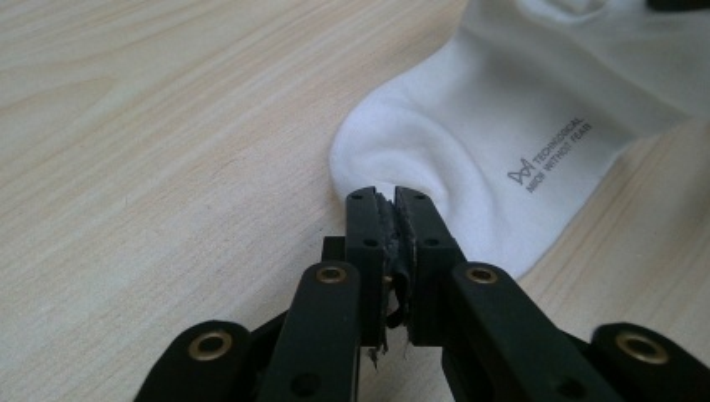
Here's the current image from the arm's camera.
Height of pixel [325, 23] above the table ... 0.0 cm
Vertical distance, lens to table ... 10.8 cm
